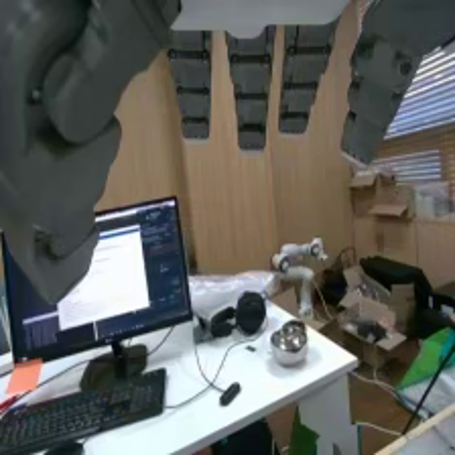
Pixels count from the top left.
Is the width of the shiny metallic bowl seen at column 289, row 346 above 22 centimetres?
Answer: no
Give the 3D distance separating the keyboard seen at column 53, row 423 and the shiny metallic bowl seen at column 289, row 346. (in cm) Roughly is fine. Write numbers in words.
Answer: sixty-five centimetres
